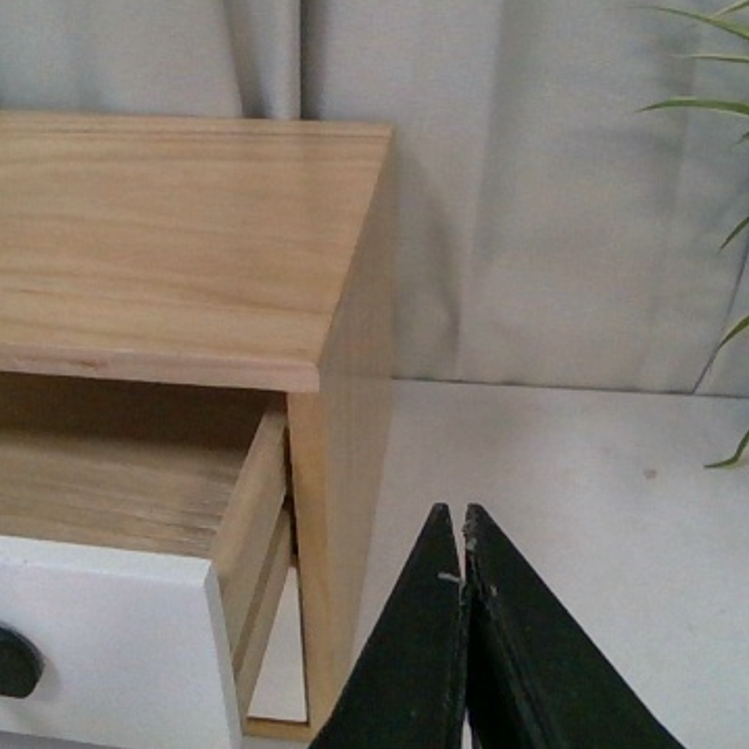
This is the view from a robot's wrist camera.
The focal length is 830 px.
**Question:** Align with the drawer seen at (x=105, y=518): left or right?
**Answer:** Left, that's it.

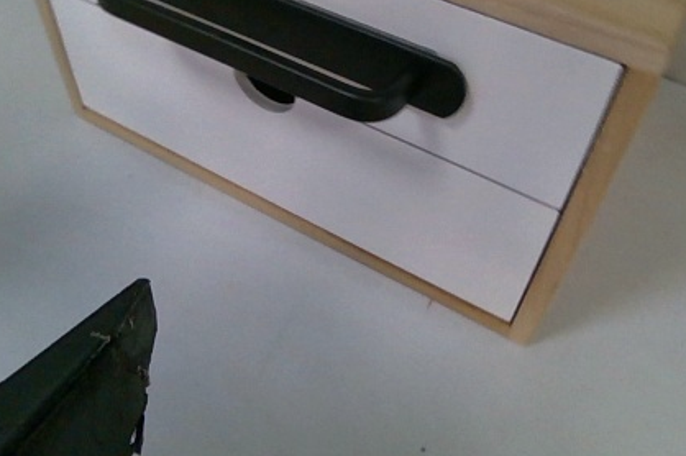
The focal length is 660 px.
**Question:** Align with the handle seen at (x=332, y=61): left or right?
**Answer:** Left, that's it.

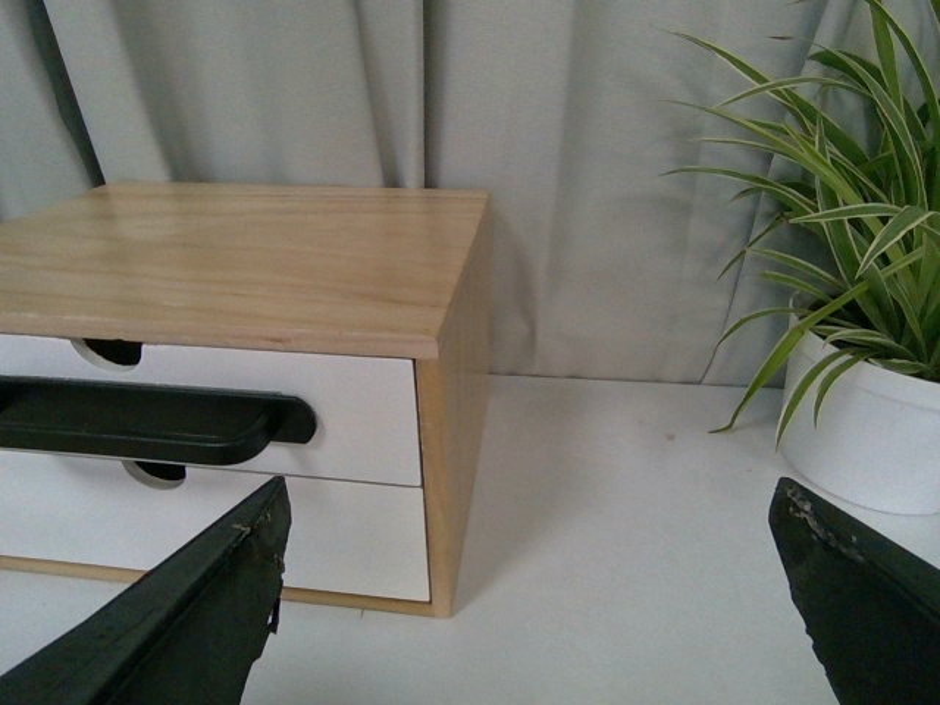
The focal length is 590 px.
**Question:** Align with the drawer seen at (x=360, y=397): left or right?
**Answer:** Left, that's it.

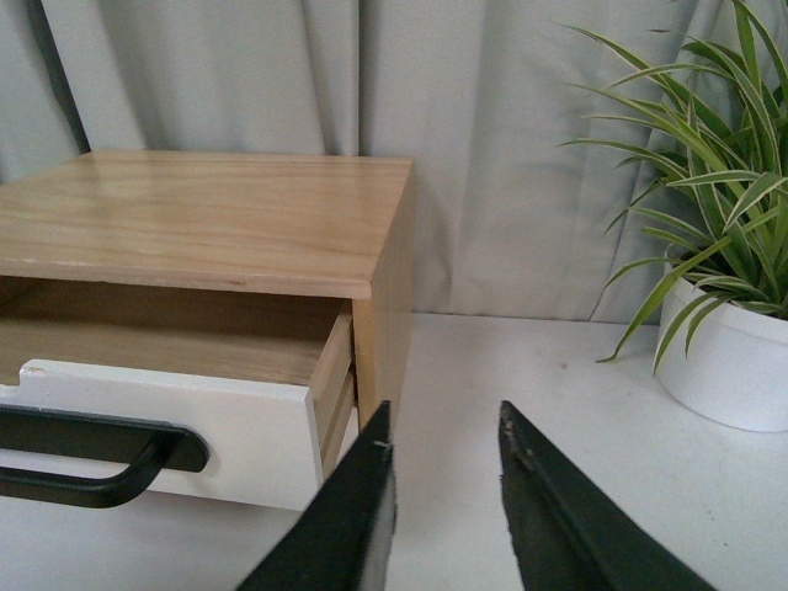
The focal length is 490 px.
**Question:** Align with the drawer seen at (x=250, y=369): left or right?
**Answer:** Left, that's it.

